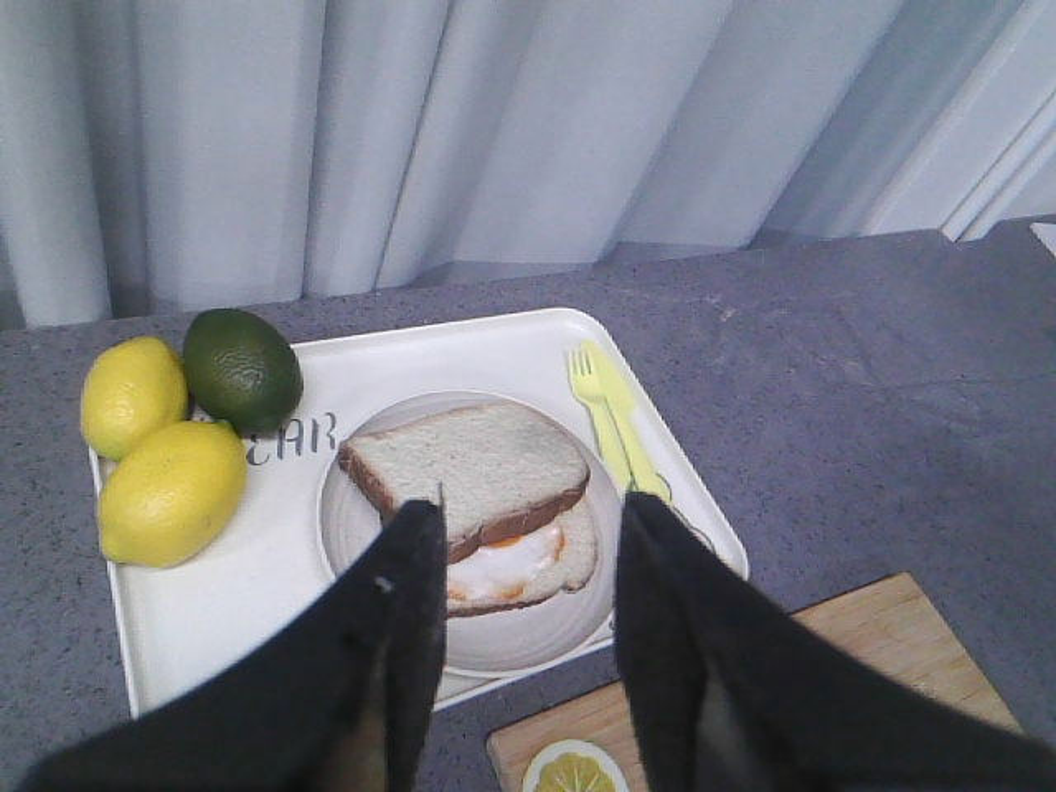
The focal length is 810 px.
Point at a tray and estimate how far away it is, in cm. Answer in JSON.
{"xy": [192, 617], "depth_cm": 44.1}
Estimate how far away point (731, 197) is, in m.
0.769
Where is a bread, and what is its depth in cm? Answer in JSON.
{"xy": [504, 469], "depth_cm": 50.4}
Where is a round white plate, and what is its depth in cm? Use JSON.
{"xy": [507, 642], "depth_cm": 47.2}
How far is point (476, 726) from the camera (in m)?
0.442
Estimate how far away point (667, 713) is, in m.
0.090
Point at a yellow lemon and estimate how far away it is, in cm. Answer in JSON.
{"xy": [170, 495], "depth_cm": 42.7}
